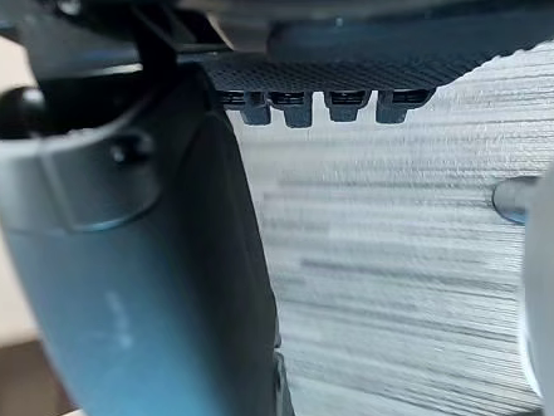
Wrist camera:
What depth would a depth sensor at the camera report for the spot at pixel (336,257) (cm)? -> About 69.5 cm from the camera.
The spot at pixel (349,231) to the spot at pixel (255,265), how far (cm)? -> Around 62.8 cm.
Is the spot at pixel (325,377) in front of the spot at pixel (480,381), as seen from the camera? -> No.
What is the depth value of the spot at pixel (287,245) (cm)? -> Estimated at 75.3 cm.
